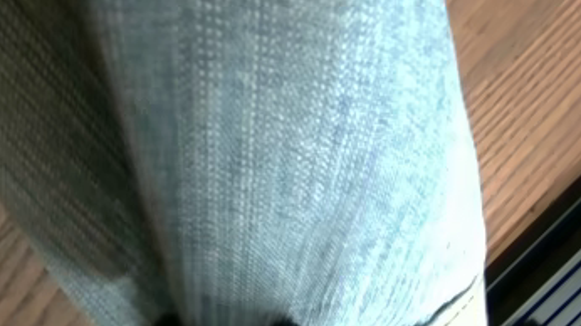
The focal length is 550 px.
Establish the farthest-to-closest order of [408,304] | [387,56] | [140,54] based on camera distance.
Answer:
[408,304]
[387,56]
[140,54]

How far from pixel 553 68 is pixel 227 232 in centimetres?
13.7

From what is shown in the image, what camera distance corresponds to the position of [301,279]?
9.2 centimetres

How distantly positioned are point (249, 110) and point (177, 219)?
0.019m

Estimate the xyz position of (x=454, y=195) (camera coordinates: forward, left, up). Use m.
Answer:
(0.114, -0.033, -0.007)

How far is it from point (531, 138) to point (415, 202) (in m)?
0.104

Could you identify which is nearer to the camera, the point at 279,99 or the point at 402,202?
the point at 279,99

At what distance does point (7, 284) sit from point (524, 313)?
200 mm

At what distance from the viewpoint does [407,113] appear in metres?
0.096

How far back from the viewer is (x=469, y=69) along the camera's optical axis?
0.514 feet

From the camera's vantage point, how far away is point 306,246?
0.296 ft

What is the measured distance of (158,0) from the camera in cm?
6.6

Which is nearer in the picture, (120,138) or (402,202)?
(120,138)

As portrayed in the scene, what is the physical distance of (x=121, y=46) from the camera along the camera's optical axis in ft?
0.222

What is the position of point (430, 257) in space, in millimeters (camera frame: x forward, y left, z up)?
(114, -28, -19)

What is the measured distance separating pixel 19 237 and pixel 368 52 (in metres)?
0.082

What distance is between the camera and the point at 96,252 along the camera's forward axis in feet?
0.299

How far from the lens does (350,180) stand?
0.092 meters

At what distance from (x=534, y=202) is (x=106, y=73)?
0.612ft

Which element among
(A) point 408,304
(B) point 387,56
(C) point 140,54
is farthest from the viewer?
(A) point 408,304

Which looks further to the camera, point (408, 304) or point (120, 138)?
point (408, 304)

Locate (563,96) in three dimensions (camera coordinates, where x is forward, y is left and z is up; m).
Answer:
(0.187, -0.089, 0.022)

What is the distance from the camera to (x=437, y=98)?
102mm
